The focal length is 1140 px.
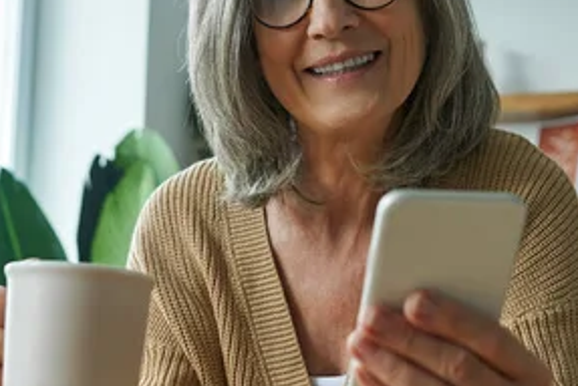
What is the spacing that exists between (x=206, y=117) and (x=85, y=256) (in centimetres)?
147

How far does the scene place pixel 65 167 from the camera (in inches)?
143

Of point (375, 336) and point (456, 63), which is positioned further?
point (456, 63)

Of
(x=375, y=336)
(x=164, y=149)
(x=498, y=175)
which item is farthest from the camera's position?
(x=164, y=149)

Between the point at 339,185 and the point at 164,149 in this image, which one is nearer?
the point at 339,185

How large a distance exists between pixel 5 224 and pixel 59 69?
1.12 meters

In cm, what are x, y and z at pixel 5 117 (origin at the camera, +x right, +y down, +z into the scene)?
(-91, -24, 361)

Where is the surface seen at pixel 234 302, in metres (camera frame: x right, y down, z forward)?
(-0.07, 0.13, 1.38)

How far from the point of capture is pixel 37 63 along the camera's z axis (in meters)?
3.72

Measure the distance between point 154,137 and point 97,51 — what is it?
2.42ft

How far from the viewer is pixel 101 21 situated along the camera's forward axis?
12.0 ft

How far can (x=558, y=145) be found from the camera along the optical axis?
3835 mm

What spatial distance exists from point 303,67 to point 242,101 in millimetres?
117

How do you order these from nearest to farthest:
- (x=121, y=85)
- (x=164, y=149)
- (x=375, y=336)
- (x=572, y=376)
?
(x=375, y=336) < (x=572, y=376) < (x=164, y=149) < (x=121, y=85)

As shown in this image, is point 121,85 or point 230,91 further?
point 121,85

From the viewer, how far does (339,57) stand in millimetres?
1324

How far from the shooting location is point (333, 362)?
1356mm

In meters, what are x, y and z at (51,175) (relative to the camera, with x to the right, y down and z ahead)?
(-0.77, -0.06, 3.65)

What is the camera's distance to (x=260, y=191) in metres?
1.43

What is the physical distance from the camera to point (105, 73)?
3639 millimetres

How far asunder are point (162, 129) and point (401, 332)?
3.06m

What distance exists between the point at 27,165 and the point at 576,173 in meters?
1.80

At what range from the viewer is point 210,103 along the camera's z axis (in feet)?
4.85
